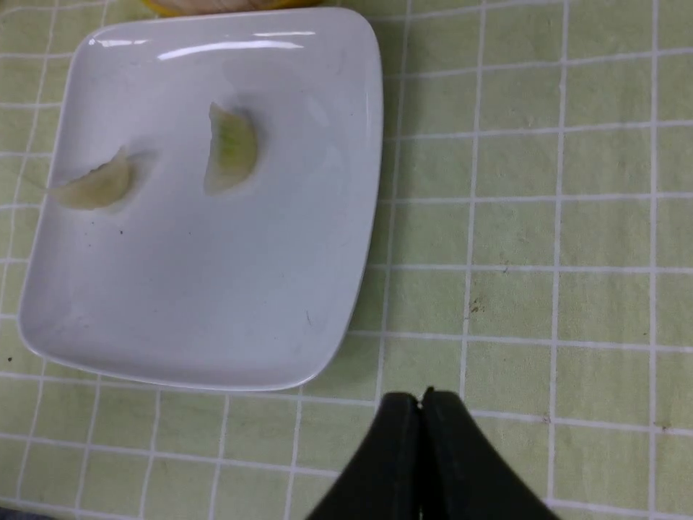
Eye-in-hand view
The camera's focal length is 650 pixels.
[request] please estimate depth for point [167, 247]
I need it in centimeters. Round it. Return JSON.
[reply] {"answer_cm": 44}
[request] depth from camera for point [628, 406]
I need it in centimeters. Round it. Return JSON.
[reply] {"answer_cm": 32}
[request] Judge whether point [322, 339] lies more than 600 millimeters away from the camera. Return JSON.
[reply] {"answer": false}
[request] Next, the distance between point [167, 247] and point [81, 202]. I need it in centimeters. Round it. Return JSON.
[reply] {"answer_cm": 7}
